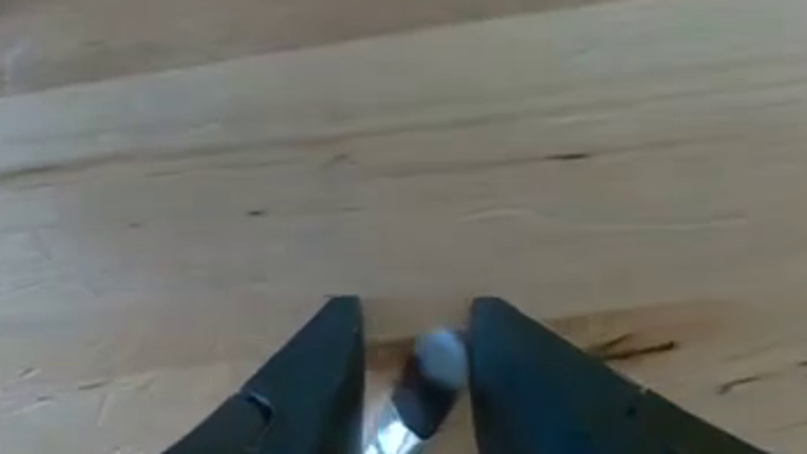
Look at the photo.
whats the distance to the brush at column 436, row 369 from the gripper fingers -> About 0.7 centimeters straight-line.
